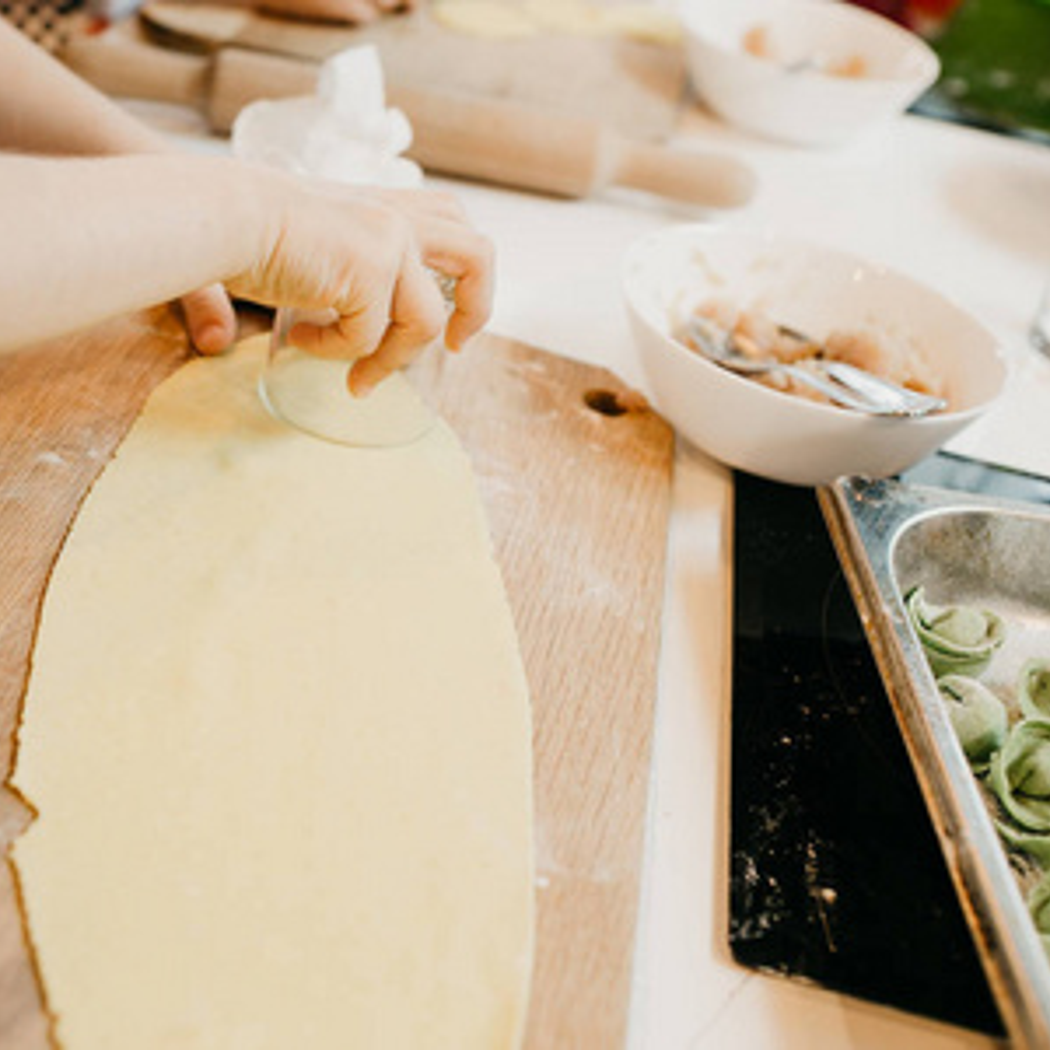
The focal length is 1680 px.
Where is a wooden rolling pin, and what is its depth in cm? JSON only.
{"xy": [435, 127], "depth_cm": 87.1}
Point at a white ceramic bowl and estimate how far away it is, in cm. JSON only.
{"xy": [806, 309], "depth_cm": 77.3}
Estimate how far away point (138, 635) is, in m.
0.587
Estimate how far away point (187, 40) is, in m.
0.950
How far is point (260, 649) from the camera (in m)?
0.589
